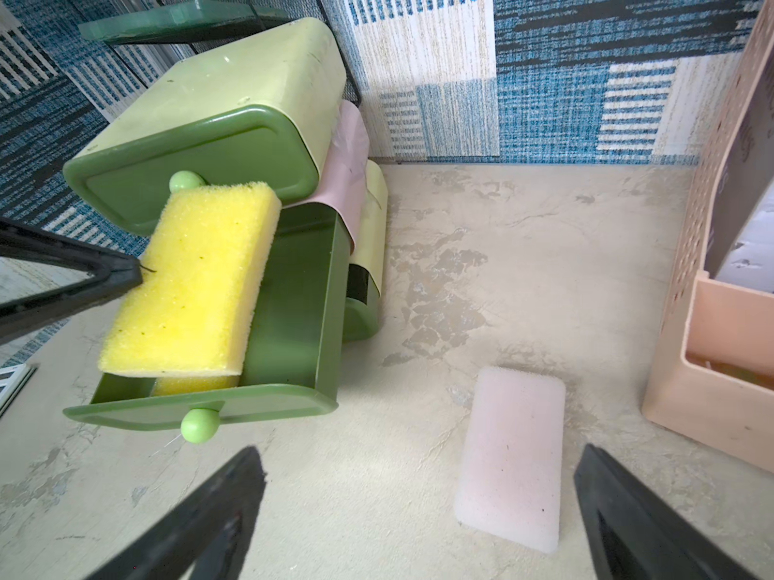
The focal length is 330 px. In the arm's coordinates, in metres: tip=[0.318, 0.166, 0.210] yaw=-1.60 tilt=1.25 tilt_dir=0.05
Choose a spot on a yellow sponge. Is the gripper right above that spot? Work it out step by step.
Yellow sponge: at (180, 331)
Spot straight below the gripper: (480, 566)
Gap right in the image ≈ -0.137 m
Gap up in the image ≈ 0.075 m
Image right, in the arm's axes = (cos(yaw), sin(yaw)) = (cos(-1.60), sin(-1.60)) = (-0.029, -1.000)
Image up, in the arm's axes = (-sin(yaw), cos(yaw)) = (1.000, -0.029)
Move = gap right × image right + gap up × image up = -0.137 × (-0.029, -1.000) + 0.075 × (1.000, -0.029) = (0.079, 0.135) m
Goal = tip + move = (0.318, 0.166) + (0.079, 0.135) = (0.397, 0.301) m
Length of the move = √(0.079² + 0.135²) = 0.156 m
Lined up (within 0.02 m)? 0.156 ≥ 0.02, so no
